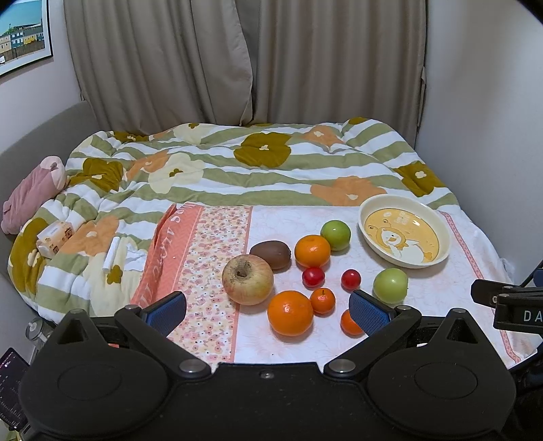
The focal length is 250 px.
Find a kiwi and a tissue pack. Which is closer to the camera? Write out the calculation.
Kiwi: pixel (271, 255), depth ≈ 39.4 cm
Tissue pack: pixel (55, 237), depth ≈ 64.3 cm
Depths: 39.4 < 64.3
Closer to the camera: kiwi
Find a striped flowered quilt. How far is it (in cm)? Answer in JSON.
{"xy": [237, 162], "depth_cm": 104.1}
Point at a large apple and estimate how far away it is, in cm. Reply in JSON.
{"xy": [248, 279], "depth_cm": 33.0}
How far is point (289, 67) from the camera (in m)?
1.155
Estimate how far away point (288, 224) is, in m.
0.490
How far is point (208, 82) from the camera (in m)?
1.151
